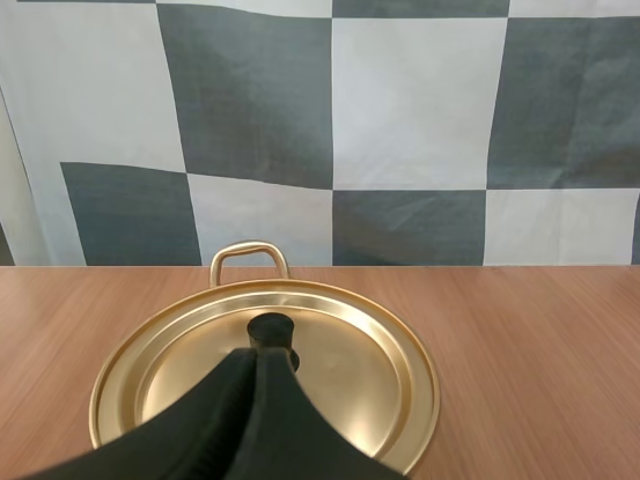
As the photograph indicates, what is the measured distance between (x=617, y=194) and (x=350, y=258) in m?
0.278

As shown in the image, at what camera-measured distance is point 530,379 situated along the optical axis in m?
0.323

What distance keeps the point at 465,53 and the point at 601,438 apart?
33.1cm

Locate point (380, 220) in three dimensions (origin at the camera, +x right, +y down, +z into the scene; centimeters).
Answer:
(6.1, -2.0, 46.1)

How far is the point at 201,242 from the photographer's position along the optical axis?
514 mm

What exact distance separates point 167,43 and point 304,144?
0.156m

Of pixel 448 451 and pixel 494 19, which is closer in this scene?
pixel 448 451

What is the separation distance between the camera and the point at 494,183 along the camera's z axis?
45.8 centimetres

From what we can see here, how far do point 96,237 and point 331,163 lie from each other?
30.8 centimetres

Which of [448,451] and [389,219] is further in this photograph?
[389,219]

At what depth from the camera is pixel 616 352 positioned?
350mm

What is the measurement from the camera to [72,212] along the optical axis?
53.0cm

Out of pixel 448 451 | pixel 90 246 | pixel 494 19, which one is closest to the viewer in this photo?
pixel 448 451

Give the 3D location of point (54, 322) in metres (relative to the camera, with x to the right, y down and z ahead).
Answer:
(-0.229, 0.071, 0.379)

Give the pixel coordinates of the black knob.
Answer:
[272,329]

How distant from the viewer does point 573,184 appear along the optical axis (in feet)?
1.505

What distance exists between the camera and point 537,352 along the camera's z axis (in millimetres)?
350

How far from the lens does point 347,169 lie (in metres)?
0.447
